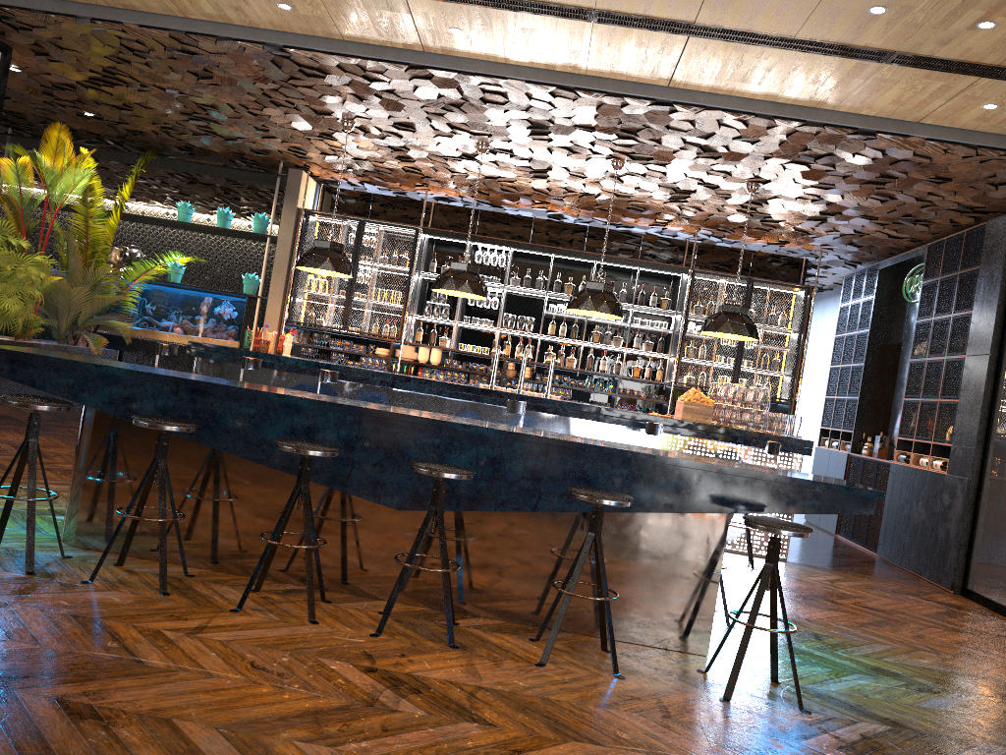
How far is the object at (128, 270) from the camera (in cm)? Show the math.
Edge pixels: (113, 273), (144, 268)
Actual size ≈ 41.9 cm
Size in pixels = √((144 - 113)² + (273 - 268)²) = 31 px
Focal length ≈ 870 px
Distance = focal length × actual size / size in pixels = 870 × 41.9 / 31 = 1175.9 cm
